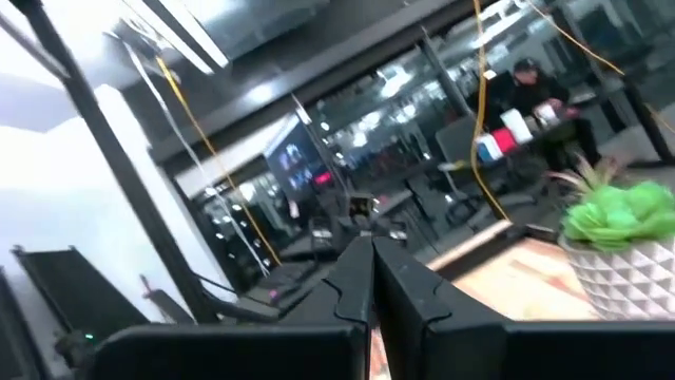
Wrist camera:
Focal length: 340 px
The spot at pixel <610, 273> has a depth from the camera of 13.8 inches.
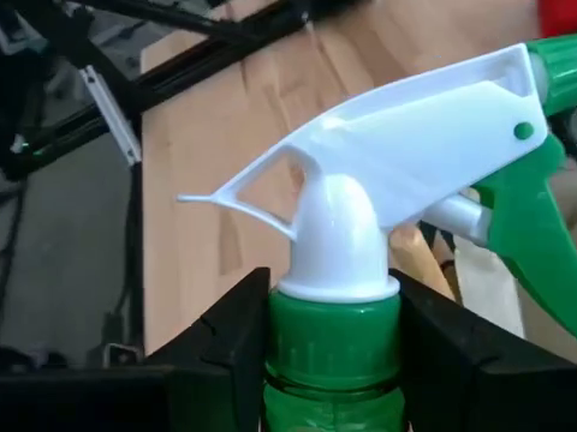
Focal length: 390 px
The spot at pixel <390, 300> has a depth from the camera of 3.2 inches.
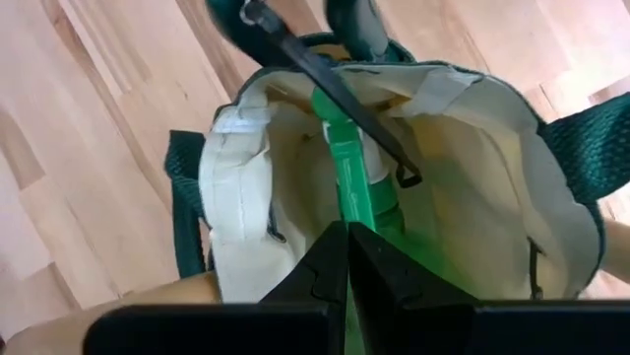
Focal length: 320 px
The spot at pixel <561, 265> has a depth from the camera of 4.3 inches.
